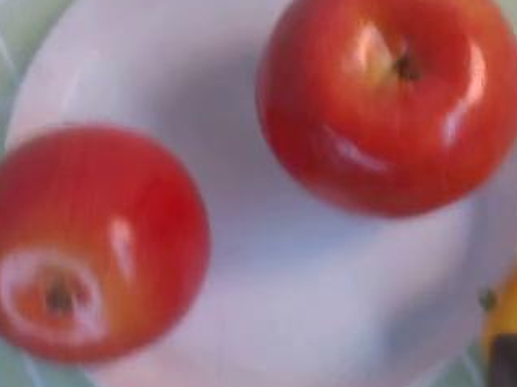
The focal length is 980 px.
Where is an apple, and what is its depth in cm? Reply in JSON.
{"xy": [86, 238], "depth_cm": 28.6}
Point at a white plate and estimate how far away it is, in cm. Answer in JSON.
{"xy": [329, 313], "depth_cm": 34.3}
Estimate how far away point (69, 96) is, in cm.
37.6
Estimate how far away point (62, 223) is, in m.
0.287
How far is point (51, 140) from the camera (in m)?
0.303
